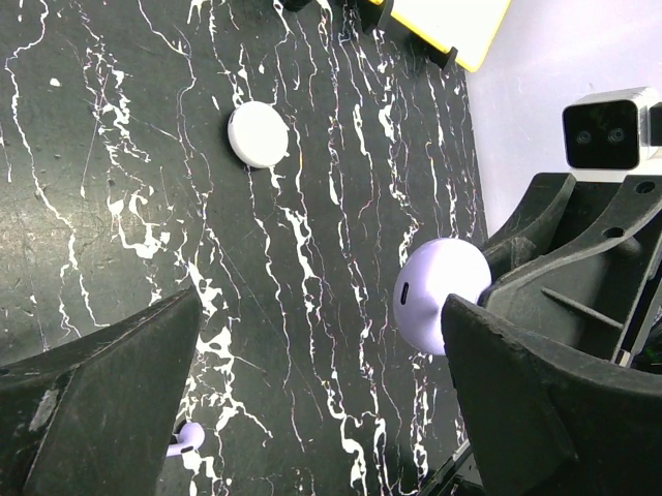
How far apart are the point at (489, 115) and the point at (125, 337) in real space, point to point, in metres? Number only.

0.671

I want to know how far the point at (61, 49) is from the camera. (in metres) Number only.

0.225

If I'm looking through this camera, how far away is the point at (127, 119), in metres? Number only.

0.248

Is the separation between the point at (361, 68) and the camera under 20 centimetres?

No.

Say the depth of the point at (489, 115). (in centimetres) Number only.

64.2

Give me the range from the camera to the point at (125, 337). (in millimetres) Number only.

98

